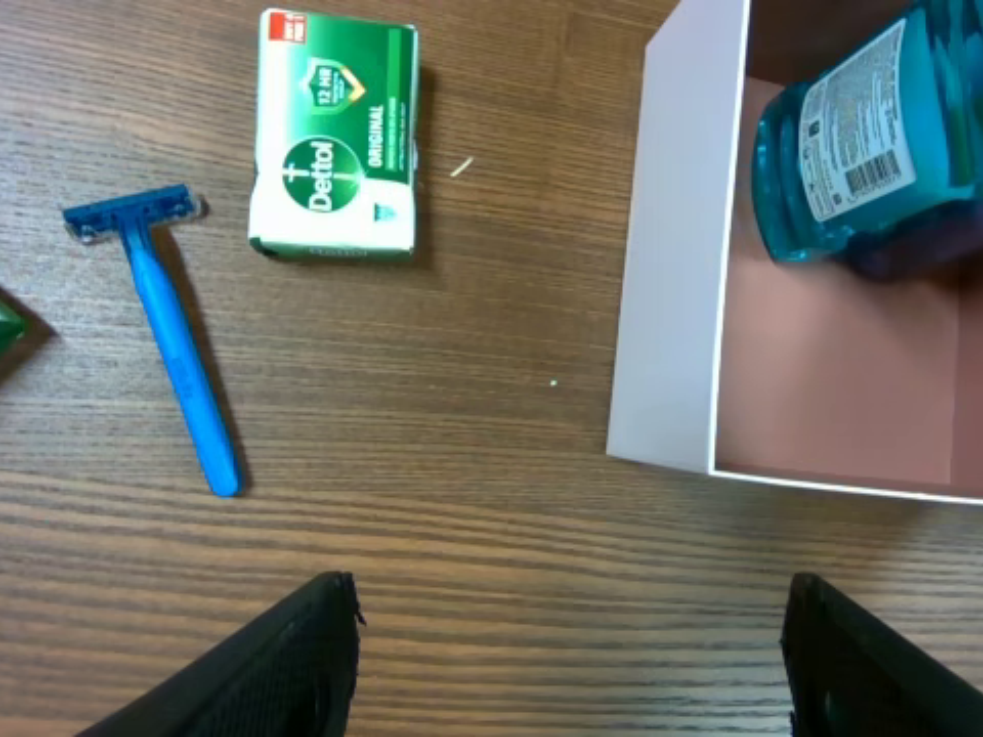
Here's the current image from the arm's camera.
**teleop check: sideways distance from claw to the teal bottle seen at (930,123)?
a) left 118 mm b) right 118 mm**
b)

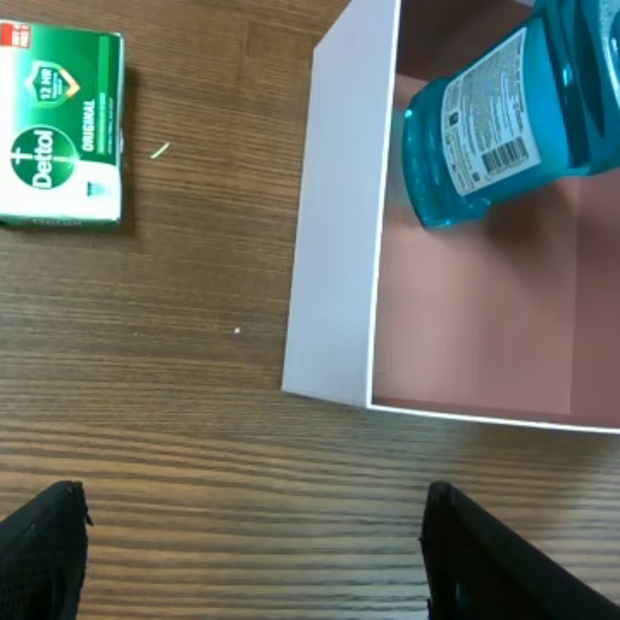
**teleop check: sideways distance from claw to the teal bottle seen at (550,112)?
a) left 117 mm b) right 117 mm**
b)

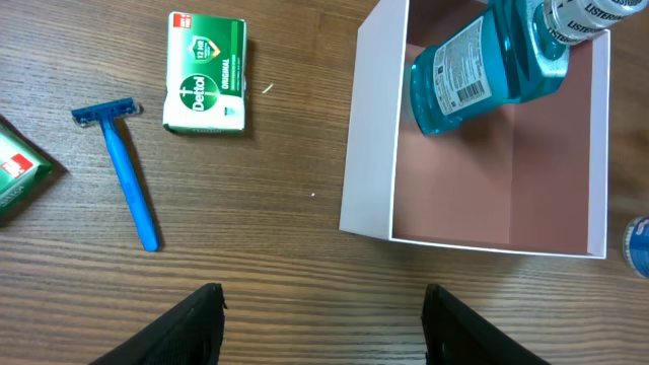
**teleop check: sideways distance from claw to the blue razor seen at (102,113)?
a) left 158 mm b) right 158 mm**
a)

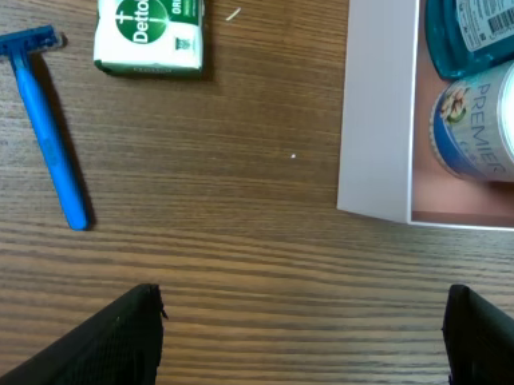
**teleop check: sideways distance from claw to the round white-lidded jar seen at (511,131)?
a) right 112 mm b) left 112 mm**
a)

